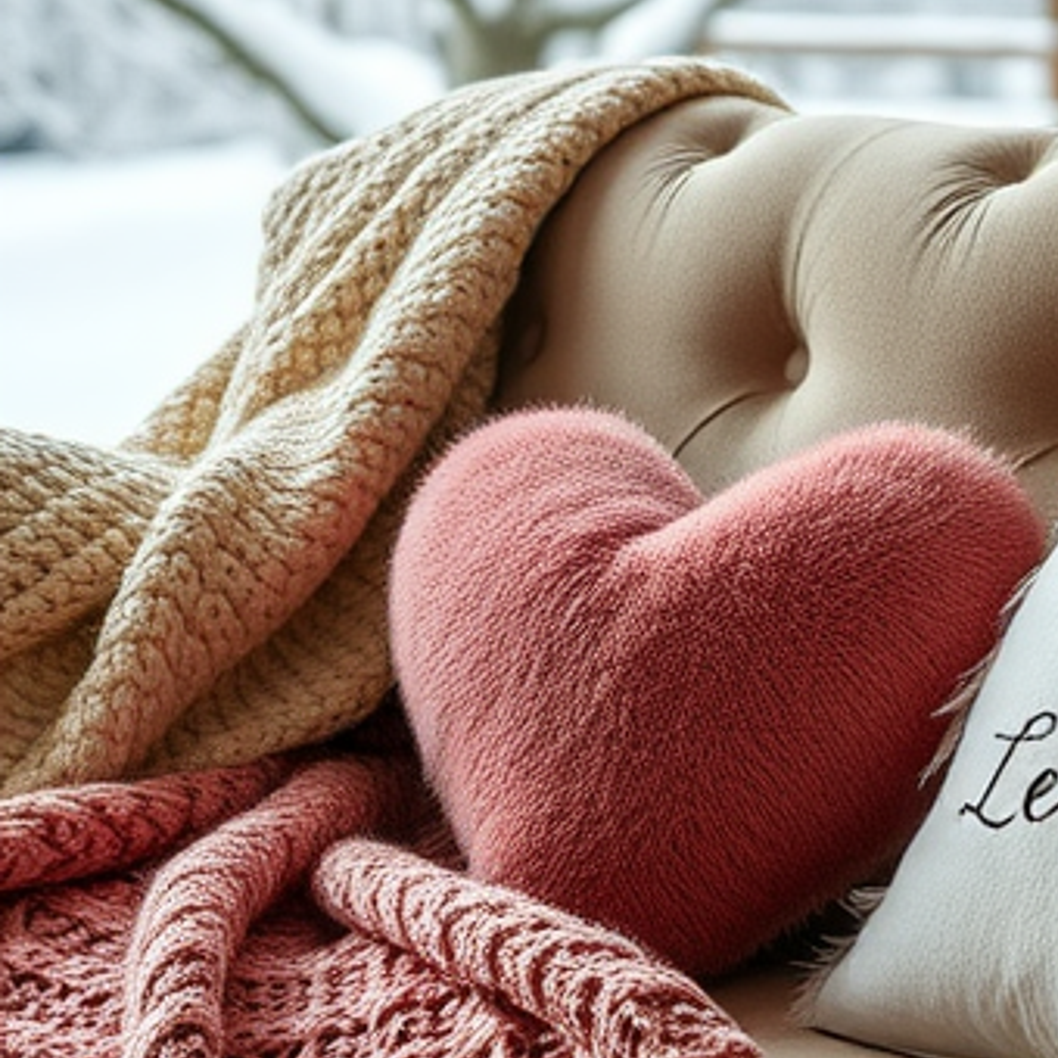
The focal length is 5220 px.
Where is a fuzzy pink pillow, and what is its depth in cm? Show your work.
Location: (692, 664)
Edges: (412, 720), (1031, 567)
Size in the image = sqrt((1031 - 412)**2 + (720 - 567)**2) = 638 px
Real size ~ 38.1 cm
Distance from the camera = focal length * real size / size in the image = 5220 * 38.1 / 638 = 311.7 cm
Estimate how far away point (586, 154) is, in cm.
363.4
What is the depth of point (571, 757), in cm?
310.2
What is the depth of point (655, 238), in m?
3.565
